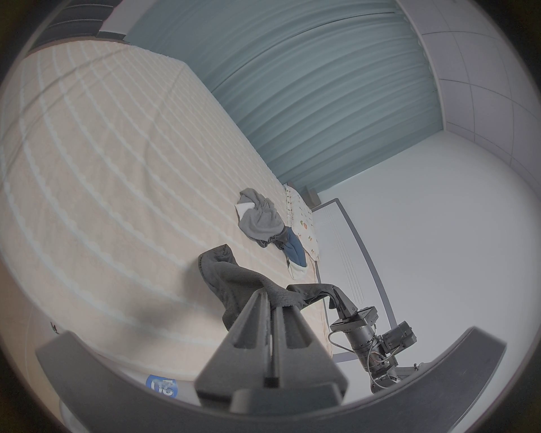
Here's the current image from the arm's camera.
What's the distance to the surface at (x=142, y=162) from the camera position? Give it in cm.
28.7 centimetres

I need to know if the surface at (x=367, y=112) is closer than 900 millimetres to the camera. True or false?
false

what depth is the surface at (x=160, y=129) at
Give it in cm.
37.1 centimetres

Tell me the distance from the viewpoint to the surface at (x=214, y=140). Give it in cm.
66.6 centimetres

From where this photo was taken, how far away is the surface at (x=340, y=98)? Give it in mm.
1151 millimetres

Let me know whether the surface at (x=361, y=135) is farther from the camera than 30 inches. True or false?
true

